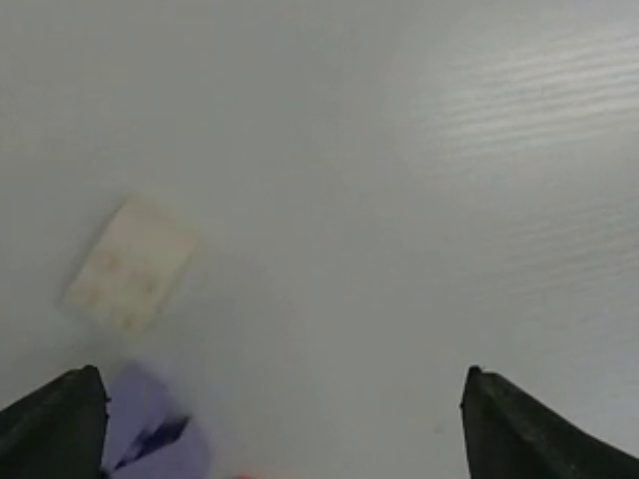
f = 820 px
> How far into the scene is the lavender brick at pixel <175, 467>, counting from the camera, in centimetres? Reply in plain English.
Measured from the camera, the lavender brick at pixel <175, 467> is 30.4 centimetres away.
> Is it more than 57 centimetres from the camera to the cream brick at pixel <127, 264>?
No.
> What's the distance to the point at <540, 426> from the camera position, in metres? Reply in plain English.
The camera sees the point at <540, 426> at a depth of 0.109 metres.
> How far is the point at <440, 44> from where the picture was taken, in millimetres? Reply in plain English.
Relative to the camera, the point at <440, 44> sits at a depth of 316 millimetres.
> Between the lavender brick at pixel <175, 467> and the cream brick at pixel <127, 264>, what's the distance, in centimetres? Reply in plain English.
Between the lavender brick at pixel <175, 467> and the cream brick at pixel <127, 264>, the distance is 8.0 centimetres.
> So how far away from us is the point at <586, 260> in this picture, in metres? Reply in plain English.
The z-distance from the camera to the point at <586, 260> is 0.325 metres.
